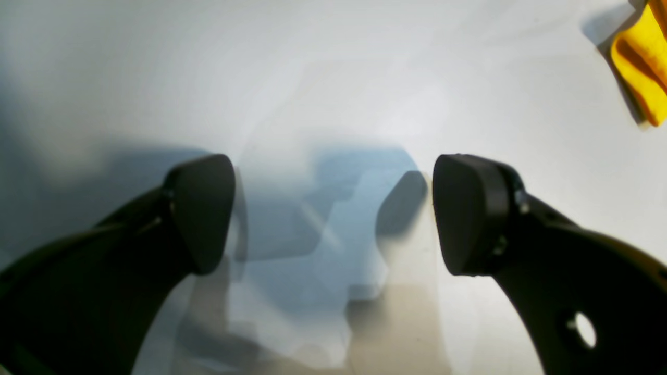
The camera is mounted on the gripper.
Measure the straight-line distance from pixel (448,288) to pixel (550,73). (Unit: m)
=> 0.109 meters
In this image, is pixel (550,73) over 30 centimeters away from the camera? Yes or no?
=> No
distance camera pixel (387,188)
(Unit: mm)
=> 124 millimeters
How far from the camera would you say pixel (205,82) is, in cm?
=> 12.3 centimeters
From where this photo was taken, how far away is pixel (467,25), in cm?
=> 12.8 centimeters
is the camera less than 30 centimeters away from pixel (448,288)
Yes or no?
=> Yes
